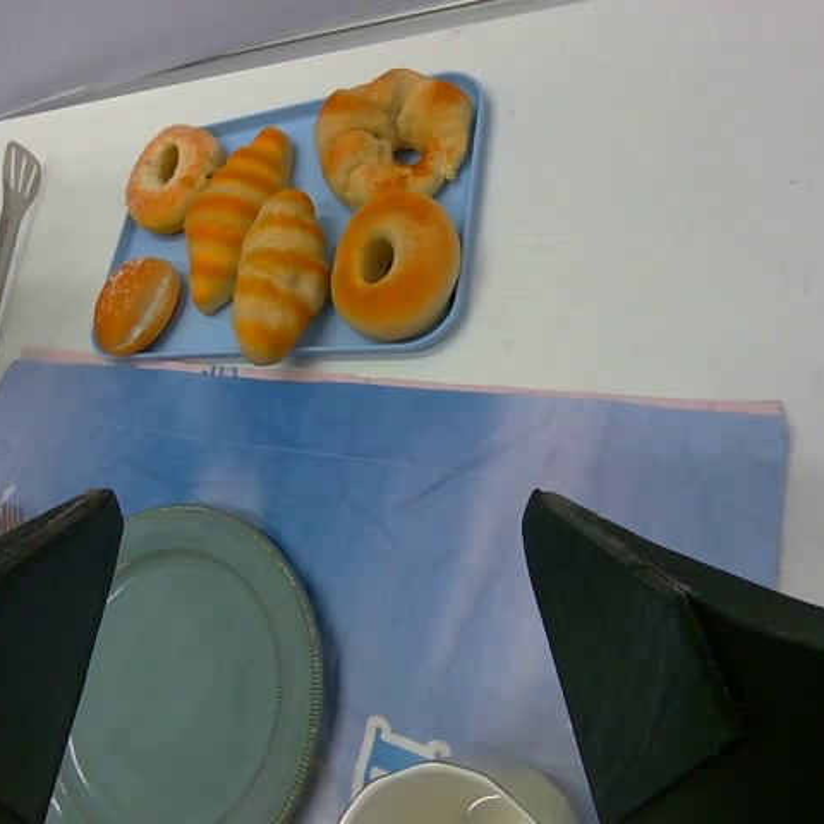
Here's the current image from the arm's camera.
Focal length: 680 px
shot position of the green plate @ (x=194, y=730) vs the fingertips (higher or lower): lower
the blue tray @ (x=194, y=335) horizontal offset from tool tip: 9.4 centimetres to the left
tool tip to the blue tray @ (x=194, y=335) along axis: 29.4 centimetres
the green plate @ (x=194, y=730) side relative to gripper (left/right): left
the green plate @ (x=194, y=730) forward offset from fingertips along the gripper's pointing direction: 3.2 centimetres
